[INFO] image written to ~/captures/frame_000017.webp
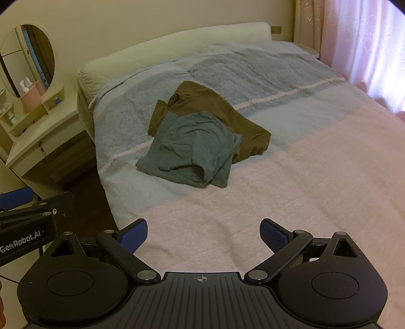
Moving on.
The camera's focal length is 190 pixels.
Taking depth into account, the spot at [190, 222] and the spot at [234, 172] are 7.9 inches apart.
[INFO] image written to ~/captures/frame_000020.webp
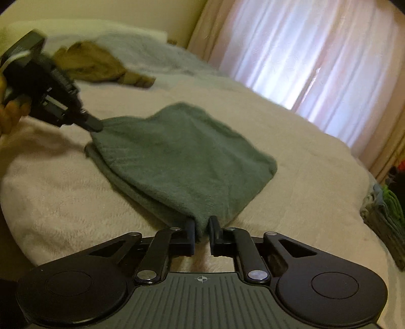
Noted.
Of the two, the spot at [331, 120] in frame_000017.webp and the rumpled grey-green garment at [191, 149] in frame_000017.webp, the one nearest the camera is the rumpled grey-green garment at [191, 149] in frame_000017.webp.
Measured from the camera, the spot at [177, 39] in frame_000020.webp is 69.0 inches away.
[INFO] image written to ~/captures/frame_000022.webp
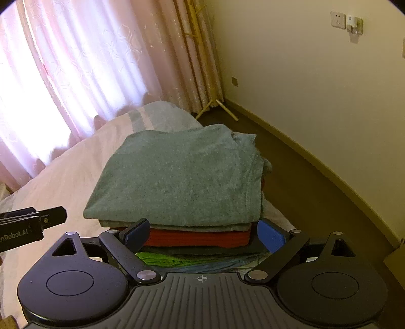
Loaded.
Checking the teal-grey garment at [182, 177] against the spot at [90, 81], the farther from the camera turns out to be the spot at [90, 81].
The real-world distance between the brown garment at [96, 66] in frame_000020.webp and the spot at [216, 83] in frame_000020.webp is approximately 24.4 inches.
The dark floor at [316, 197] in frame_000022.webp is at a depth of 50.3 inches.
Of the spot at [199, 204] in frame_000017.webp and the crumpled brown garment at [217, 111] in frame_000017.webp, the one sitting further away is the crumpled brown garment at [217, 111] in frame_000017.webp.
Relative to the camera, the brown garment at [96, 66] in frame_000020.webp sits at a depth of 19.3 inches.
